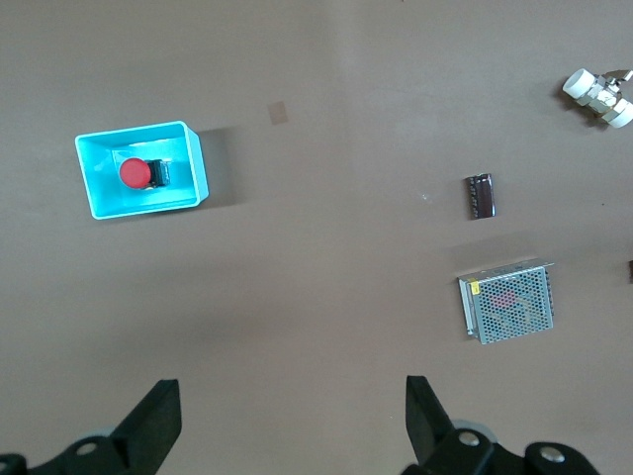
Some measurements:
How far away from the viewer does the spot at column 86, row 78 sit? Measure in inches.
~21.2 in

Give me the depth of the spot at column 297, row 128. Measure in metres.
~0.551 m

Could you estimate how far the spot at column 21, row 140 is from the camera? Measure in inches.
~21.7 in

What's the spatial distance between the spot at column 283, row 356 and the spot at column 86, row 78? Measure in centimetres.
~50.0 cm

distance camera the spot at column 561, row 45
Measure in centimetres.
~53.5 cm

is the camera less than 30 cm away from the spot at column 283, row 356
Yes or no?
no

